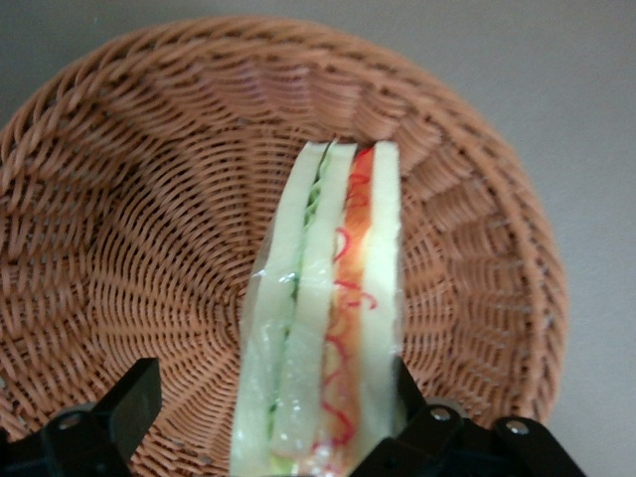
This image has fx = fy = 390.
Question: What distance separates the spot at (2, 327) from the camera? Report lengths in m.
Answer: 0.20 m

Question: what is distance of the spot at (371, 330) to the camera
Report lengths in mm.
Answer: 129 mm

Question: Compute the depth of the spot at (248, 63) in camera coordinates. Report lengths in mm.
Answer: 162 mm

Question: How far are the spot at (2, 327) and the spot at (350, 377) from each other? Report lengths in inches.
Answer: 8 in

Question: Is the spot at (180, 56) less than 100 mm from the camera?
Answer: no

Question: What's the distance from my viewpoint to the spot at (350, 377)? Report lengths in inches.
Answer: 5 in

